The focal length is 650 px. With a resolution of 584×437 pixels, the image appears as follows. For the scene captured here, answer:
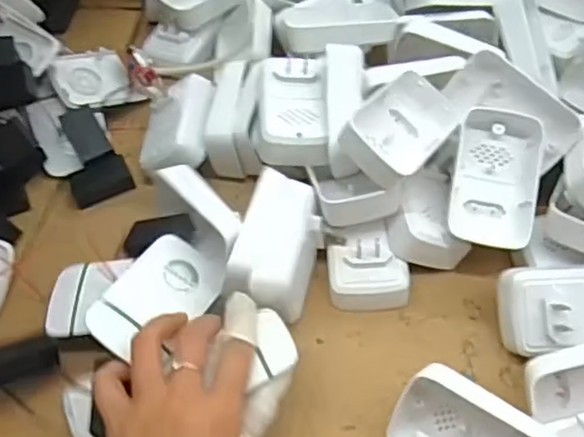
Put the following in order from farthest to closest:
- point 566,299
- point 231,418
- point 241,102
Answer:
point 241,102
point 566,299
point 231,418

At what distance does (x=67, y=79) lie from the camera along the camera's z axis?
0.564 m

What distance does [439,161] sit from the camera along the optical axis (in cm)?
48.3

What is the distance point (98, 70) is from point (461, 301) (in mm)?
375

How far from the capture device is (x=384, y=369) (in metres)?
0.440

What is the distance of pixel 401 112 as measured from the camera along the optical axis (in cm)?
48.6

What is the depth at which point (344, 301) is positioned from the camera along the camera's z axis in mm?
466

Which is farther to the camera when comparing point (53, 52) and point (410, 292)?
point (53, 52)

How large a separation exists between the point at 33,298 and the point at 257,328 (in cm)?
18.4

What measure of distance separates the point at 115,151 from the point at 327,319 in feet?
0.809

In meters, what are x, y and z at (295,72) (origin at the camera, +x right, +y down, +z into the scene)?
(0.003, -0.111, 0.491)

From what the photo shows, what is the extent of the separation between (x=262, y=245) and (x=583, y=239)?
0.216 m

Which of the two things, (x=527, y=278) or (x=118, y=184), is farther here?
(x=118, y=184)

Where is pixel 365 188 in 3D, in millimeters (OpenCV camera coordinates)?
(54, -23, 480)

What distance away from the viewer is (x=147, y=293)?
0.432 meters

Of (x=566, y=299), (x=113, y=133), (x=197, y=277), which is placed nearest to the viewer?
(x=566, y=299)

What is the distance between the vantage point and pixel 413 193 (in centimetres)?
46.6

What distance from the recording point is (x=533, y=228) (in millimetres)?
445

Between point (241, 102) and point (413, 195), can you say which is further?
point (241, 102)

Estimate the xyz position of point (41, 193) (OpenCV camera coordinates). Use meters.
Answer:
(-0.207, -0.020, 0.539)

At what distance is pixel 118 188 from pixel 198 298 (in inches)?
5.88

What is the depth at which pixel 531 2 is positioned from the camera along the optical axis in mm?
578

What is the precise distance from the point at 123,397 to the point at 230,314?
0.080 metres
